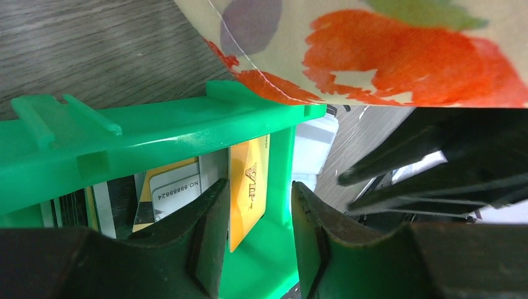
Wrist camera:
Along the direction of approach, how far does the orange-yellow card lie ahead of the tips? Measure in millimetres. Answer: Approx. 21 millimeters
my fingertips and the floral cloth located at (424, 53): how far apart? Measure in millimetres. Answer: Approx. 106 millimeters
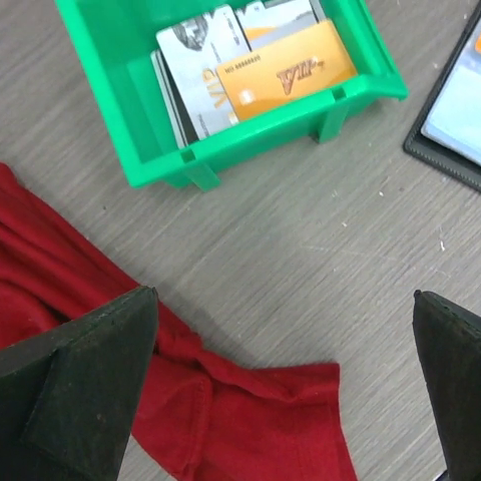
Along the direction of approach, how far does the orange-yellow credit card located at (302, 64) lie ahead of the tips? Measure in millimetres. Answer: Approx. 193 millimeters
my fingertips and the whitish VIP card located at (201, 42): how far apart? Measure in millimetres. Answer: Approx. 212 millimeters
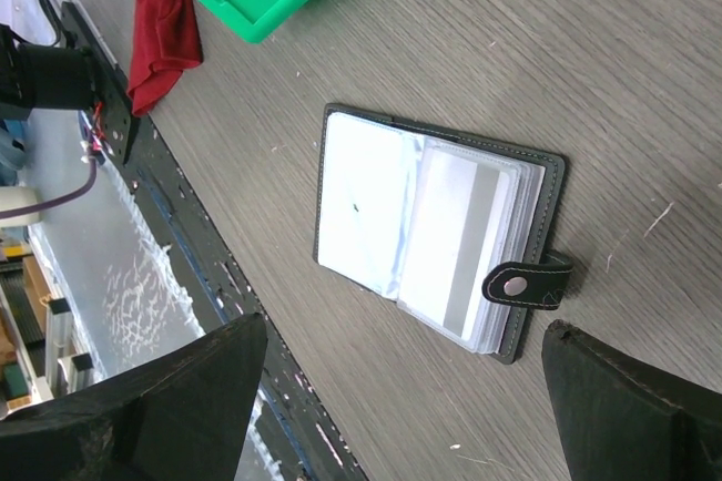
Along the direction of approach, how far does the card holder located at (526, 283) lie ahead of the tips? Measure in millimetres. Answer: Approx. 36 millimeters
